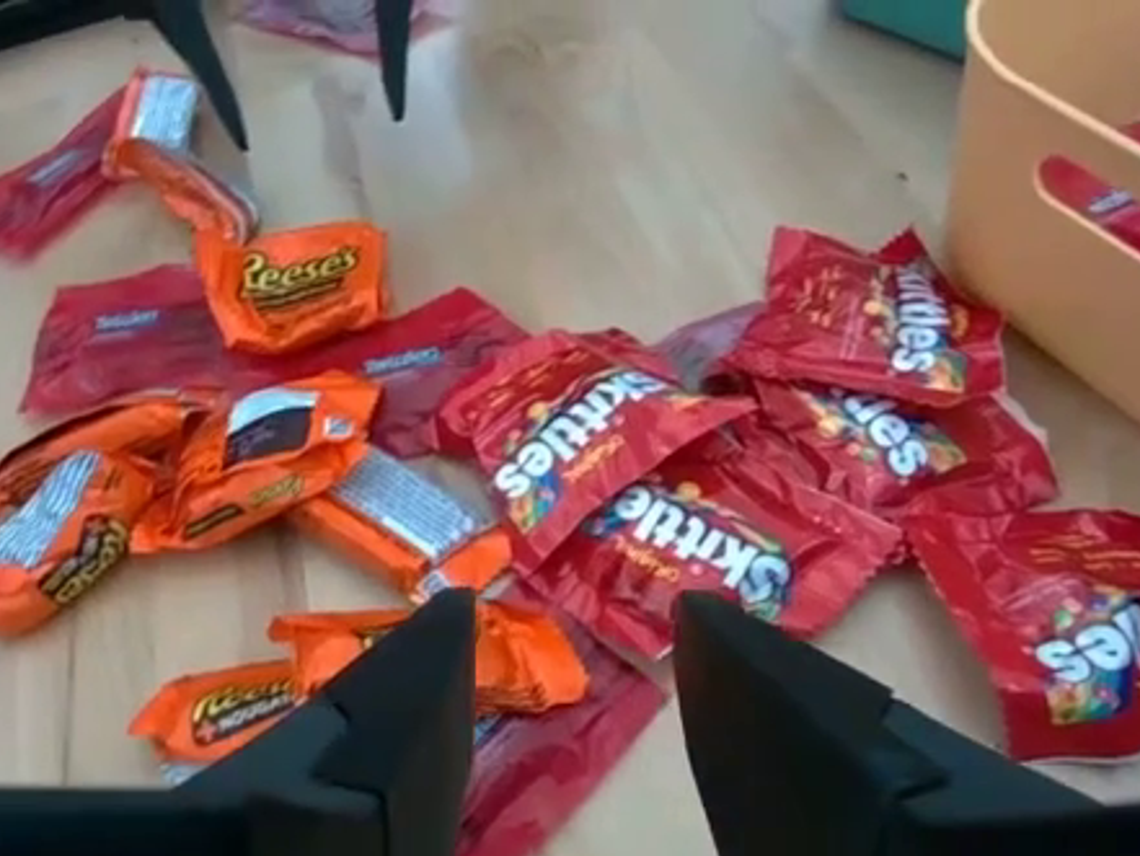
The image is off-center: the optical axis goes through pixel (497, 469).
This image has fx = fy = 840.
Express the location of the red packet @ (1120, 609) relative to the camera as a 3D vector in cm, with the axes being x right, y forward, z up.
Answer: 14.3, 19.2, -3.2
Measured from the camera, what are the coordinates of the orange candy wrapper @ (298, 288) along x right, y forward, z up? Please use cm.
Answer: -7.1, 29.8, 6.5
